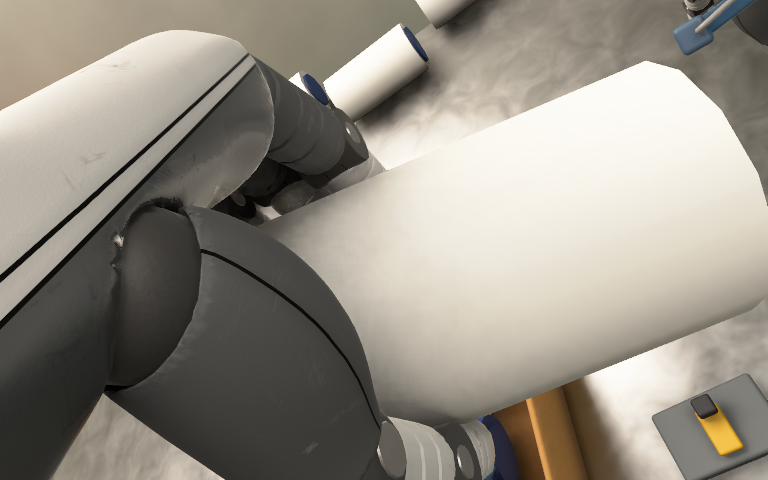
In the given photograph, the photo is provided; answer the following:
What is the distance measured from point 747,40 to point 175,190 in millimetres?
825

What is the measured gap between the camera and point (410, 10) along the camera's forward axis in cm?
215.3

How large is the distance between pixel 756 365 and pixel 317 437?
61.6 cm

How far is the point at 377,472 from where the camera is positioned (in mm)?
132

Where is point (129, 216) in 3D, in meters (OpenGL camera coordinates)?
(-0.041, 0.004, -0.099)

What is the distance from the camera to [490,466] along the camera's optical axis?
204 mm

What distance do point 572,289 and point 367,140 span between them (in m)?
0.905

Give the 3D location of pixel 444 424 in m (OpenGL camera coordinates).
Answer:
(0.018, -0.055, -0.183)

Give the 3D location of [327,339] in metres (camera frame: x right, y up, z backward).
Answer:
(-0.011, -0.019, -0.115)

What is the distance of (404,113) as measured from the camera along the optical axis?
1.029 meters

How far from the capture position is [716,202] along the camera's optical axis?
0.545 ft

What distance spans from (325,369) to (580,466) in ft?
1.956

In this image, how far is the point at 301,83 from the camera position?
1.085 meters

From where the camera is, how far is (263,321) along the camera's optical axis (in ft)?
0.346

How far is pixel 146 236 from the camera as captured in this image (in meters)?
0.100

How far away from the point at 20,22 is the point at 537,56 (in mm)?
1662

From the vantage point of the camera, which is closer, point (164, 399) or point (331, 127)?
point (164, 399)

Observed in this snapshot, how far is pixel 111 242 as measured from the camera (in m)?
0.093

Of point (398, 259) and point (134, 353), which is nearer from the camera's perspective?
point (134, 353)

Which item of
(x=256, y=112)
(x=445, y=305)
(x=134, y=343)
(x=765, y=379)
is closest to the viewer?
(x=134, y=343)

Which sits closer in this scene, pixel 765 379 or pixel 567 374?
pixel 567 374

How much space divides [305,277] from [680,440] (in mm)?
592

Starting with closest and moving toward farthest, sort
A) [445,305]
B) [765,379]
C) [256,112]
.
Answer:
[256,112] → [445,305] → [765,379]
